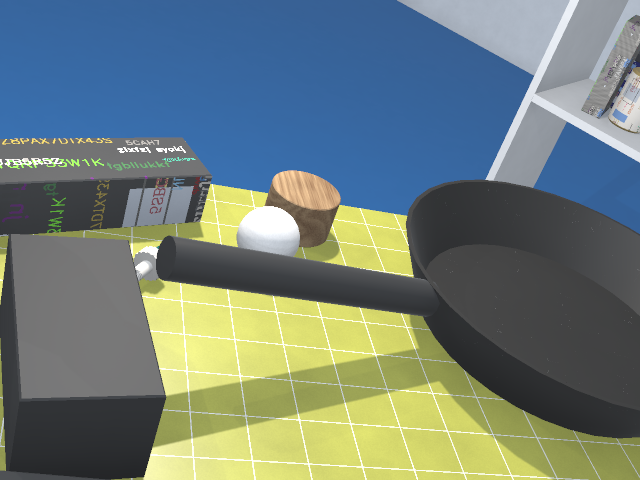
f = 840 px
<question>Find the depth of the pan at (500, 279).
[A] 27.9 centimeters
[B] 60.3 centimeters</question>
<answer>B</answer>
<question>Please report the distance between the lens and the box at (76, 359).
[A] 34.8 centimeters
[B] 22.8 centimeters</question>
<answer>A</answer>
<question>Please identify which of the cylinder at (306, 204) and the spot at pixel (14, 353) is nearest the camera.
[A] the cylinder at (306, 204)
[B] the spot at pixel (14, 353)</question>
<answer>B</answer>
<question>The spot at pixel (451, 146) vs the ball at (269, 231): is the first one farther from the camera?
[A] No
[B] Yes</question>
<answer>B</answer>
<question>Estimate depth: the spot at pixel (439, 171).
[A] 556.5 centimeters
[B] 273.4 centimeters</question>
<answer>B</answer>
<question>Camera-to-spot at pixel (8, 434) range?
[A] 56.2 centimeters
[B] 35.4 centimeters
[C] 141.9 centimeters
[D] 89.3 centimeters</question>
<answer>B</answer>
